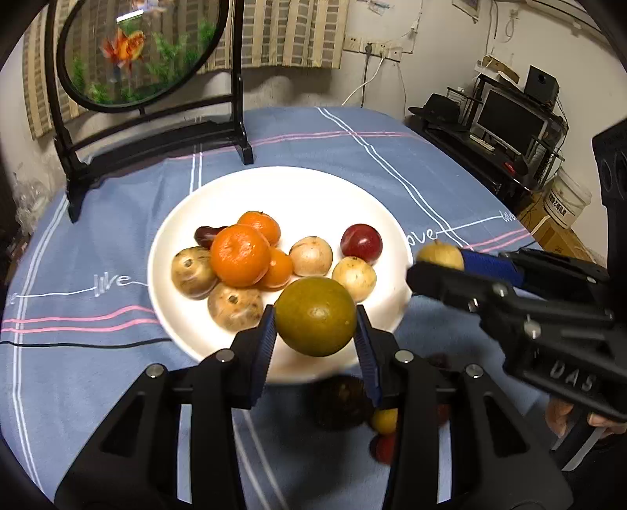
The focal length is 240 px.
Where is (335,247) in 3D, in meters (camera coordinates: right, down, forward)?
(0.023, -0.002, 0.256)

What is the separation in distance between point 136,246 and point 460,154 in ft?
3.96

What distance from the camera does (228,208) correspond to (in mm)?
272

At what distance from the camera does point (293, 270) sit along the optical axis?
0.22 meters

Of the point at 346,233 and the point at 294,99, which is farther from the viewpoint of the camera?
the point at 294,99

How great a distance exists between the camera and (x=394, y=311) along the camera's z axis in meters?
0.19

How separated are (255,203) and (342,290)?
0.21 meters

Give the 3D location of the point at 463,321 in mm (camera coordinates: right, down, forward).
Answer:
(158, 76, 209)

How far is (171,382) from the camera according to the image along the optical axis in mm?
63

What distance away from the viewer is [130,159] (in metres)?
0.32

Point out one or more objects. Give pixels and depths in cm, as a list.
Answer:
- white plate (298, 188): 29.8 cm
- green-yellow fruit (316, 316): 9.7 cm

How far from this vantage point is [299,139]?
1.384 feet

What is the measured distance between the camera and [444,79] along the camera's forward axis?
40.29 inches

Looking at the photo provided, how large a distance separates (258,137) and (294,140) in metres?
0.07

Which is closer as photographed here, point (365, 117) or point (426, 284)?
point (426, 284)

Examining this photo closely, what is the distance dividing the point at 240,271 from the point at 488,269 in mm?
158

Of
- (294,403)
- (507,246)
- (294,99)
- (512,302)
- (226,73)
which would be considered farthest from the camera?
(294,99)

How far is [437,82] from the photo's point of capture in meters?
1.03
